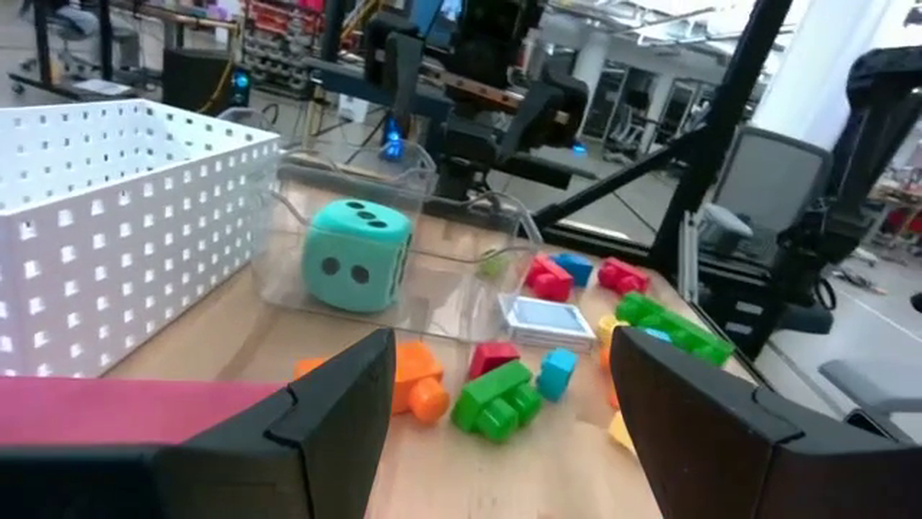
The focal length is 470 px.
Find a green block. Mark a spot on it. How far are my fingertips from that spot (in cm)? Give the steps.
Where the fingertips would meet: at (508, 346), depth ~ 11.0 cm
Green block: at (497, 405), depth ~ 31.9 cm
Ahead = object depth - fingertip depth = 31.9 - 11.0 = 20.9 cm
Right of the fingertips ~ 1.2 cm
Down from the fingertips ~ 7.7 cm
Straight-line distance = sqrt(ahead**2 + right**2 + down**2) = sqrt(20.9**2 + 1.2**2 + 7.7**2) = 22.3 cm
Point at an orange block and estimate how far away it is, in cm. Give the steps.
Pixel: (421, 395)
Edge pixels: (419, 419), (425, 346)
Size in the image = sqrt((425 - 419)**2 + (419 - 346)**2) = 73 px
True size ~ 5.2 cm
Distance from the camera = focal length * true size / size in the image = 470 * 5.2 / 73 = 33.5 cm
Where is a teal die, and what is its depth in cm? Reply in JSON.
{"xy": [360, 232], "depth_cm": 39.8}
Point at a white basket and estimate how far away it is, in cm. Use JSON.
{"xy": [117, 218], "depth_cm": 27.1}
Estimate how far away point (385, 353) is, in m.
0.093
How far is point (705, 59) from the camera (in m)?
3.757
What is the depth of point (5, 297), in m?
0.220
